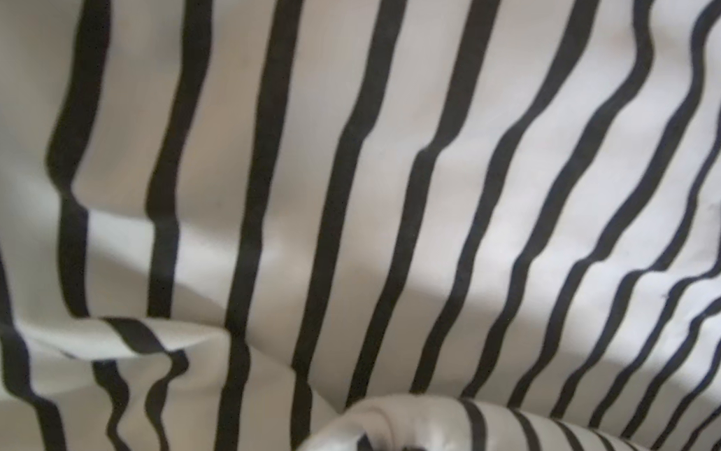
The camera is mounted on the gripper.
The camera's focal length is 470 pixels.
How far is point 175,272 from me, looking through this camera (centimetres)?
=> 11.3 centimetres
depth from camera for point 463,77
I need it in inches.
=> 3.9 inches
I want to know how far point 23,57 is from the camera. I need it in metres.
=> 0.088 metres
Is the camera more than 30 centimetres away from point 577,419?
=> no
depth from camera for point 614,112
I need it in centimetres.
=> 10.7 centimetres
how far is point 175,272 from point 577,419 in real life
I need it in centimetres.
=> 13.8 centimetres
